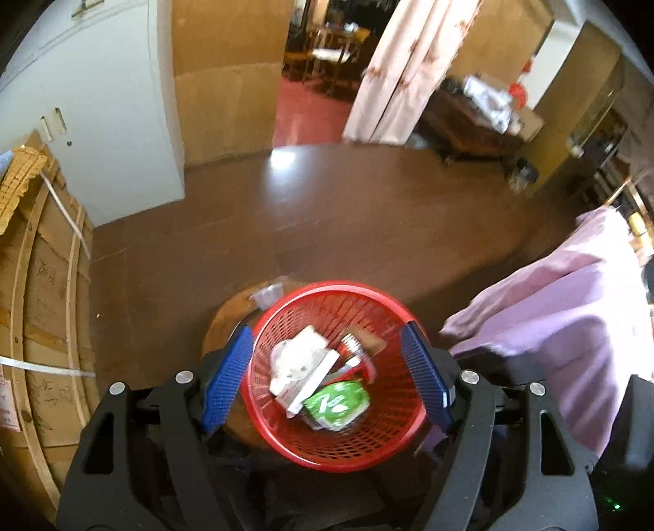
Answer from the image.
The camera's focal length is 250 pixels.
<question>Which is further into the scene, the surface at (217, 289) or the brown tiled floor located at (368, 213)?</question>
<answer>the brown tiled floor located at (368, 213)</answer>
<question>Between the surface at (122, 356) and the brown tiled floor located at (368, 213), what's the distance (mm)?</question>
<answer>about 1175 mm</answer>
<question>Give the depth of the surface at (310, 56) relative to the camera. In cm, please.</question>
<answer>about 214 cm</answer>
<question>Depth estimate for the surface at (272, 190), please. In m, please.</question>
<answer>about 1.10 m</answer>
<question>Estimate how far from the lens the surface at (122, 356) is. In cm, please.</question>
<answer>about 58 cm</answer>
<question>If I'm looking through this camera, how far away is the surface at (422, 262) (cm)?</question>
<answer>about 108 cm</answer>
